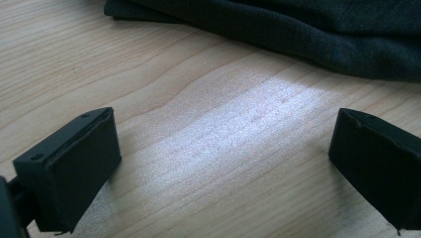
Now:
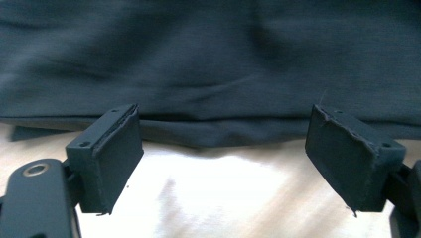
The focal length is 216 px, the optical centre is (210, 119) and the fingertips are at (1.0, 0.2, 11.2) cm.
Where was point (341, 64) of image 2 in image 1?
out of view
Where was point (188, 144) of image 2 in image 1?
[319, 61]
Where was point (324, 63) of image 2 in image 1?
out of view
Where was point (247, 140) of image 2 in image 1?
[394, 70]
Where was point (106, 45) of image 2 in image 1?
out of view
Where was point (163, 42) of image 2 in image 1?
out of view
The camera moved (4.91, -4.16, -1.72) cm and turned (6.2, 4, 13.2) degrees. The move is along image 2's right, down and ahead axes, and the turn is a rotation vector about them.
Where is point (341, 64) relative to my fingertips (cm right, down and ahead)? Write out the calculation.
In image 1: out of view, so can't triangulate
Depth by eye ≈ 12.1 cm
Right of the camera = (x − centre x) × depth ÷ focal length = (341 − 210) × 12.1 ÷ 216 = 7.3 cm
Down from the camera = (y − centre y) × depth ÷ focal length = (64 − 119) × 12.1 ÷ 216 = -3.1 cm
From the fingertips = (right, down, depth) − fingertips = (7.3, -3.1, 12.1) − (1.0, 0.2, 11.2) = (6.3, -3.3, 0.9) cm
Between the fingers? no
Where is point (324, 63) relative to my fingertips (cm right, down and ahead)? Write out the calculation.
In image 1: out of view, so can't triangulate
Depth by eye ≈ 12.1 cm
Right of the camera = (x − centre x) × depth ÷ focal length = (324 − 210) × 12.1 ÷ 216 = 6.4 cm
Down from the camera = (y − centre y) × depth ÷ focal length = (63 − 119) × 12.1 ÷ 216 = -3.1 cm
From the fingertips = (right, down, depth) − fingertips = (6.4, -3.1, 12.1) − (1.0, 0.2, 11.2) = (5.4, -3.3, 0.9) cm
Between the fingers? no
